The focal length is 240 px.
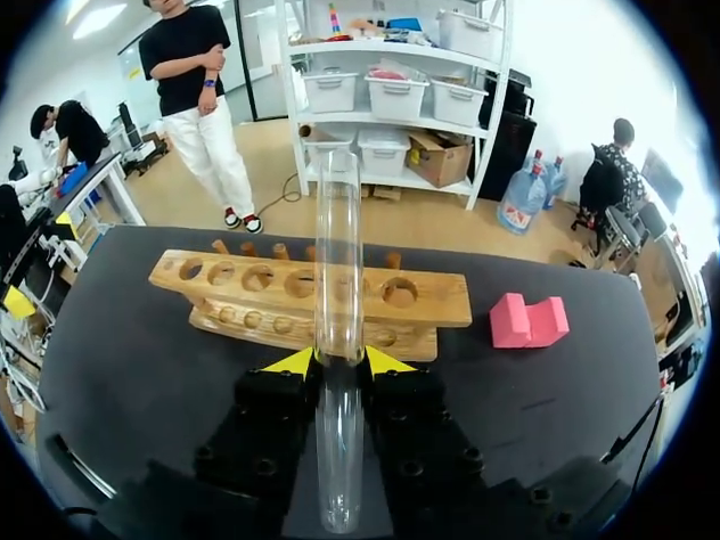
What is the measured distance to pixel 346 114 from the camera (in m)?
1.085

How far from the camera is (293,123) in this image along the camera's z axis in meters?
1.151

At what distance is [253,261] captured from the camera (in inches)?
6.14

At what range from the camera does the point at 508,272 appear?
25.9 cm

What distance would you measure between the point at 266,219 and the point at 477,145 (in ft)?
4.854

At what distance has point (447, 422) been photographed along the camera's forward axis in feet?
0.219

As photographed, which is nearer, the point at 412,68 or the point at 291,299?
the point at 291,299

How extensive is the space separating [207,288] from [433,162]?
55.40 inches

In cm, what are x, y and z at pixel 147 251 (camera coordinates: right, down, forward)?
(-33.0, -2.6, 26.6)

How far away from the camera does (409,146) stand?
1240mm

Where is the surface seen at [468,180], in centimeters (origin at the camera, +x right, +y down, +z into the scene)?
(78.2, -62.6, 150.5)

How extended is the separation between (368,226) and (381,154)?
43.8cm

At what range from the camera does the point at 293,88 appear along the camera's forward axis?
968 mm

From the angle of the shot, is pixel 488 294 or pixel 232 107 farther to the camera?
pixel 232 107

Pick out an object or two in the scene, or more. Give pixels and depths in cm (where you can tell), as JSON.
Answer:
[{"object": "wooden rack", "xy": [309, 295]}, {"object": "clear glass test tube", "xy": [338, 226]}, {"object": "red block", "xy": [522, 320], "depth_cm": 18.0}]

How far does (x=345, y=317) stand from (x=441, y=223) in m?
1.456

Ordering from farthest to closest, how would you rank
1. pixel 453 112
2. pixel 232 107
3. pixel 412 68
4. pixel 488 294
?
pixel 232 107 → pixel 453 112 → pixel 412 68 → pixel 488 294

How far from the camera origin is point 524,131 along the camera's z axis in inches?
42.87
